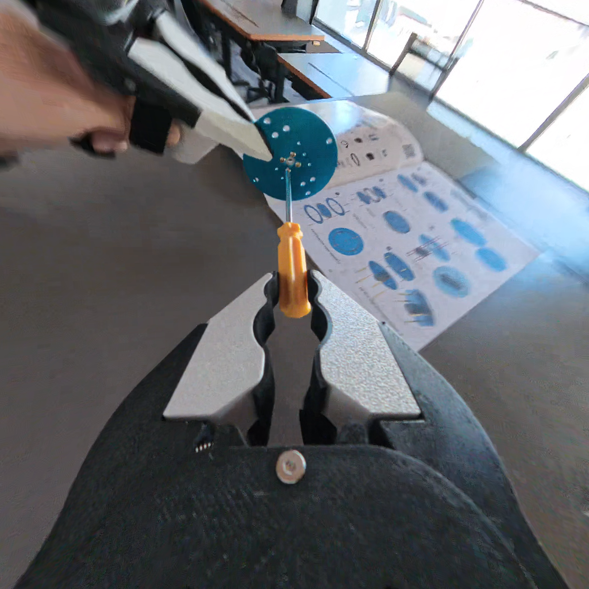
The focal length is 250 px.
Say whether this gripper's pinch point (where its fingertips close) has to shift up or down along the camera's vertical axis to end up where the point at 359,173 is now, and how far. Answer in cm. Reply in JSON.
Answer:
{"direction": "up", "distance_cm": 15.2}

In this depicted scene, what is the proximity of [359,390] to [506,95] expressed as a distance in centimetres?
382.9

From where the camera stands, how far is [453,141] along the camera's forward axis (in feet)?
1.482

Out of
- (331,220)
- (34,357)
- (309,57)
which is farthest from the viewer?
(309,57)

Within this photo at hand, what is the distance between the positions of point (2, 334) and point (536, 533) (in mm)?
378

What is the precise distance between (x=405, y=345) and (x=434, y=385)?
0.016 m

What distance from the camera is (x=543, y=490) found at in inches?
6.78

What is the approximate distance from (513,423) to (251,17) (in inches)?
120.21

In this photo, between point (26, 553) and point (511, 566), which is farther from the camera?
point (26, 553)

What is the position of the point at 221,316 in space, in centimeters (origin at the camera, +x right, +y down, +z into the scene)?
(-2.9, 0.9, 9.8)

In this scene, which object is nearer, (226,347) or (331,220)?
(226,347)

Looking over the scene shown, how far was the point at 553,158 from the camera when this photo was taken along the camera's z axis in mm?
2431

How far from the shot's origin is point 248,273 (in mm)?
229

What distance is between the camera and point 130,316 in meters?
0.191

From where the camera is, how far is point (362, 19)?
129.99 inches

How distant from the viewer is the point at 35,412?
0.152 meters

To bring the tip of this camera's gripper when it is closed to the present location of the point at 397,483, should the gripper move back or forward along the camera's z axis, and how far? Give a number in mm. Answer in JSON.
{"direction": "back", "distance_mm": 105}

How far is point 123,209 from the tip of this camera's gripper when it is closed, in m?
0.201

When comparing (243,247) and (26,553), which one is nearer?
(26,553)

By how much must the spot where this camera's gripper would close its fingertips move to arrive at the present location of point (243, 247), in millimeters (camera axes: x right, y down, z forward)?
(-49, -34, 91)

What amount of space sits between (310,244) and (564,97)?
139.39 inches

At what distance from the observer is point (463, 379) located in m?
0.208

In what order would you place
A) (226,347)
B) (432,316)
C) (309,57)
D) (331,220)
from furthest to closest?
1. (309,57)
2. (331,220)
3. (432,316)
4. (226,347)

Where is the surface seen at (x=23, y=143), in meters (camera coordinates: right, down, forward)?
(-0.179, -0.100, 0.163)

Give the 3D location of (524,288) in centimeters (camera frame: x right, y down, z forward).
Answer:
(25.8, -0.7, 27.7)

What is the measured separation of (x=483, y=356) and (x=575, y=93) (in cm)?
346.4

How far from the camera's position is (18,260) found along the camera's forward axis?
19.9 cm
